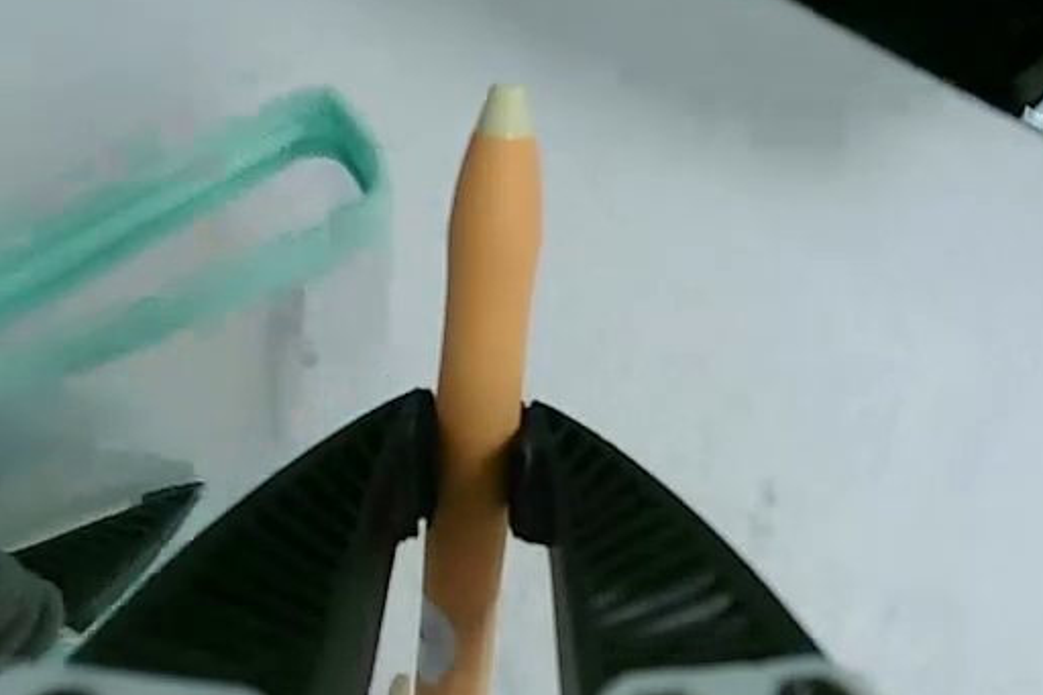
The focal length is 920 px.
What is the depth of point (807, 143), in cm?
41.6
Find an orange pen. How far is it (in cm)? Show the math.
Position in the image: (491, 323)
Opposite edges: (439, 425), (517, 430)
Span in the image = sqrt((517 - 439)**2 + (430 - 425)**2) = 78 px
True span ~ 1.1 cm
Depth = focal length * true span / span in the image = 920 * 1.1 / 78 = 13.0 cm
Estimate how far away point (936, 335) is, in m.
0.395
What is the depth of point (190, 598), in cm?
9.2
